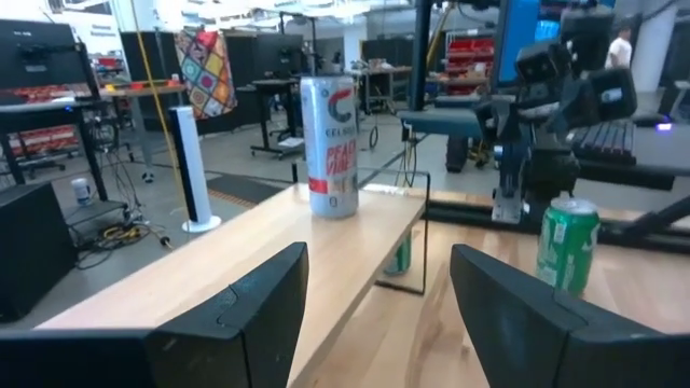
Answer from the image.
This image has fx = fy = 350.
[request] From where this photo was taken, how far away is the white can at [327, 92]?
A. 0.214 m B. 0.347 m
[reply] B
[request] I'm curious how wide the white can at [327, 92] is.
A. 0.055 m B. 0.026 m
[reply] A
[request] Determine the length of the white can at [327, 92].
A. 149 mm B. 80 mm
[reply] A
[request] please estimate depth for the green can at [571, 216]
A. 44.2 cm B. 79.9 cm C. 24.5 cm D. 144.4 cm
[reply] A
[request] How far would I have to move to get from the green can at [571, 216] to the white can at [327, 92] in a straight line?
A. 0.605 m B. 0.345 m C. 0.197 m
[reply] B
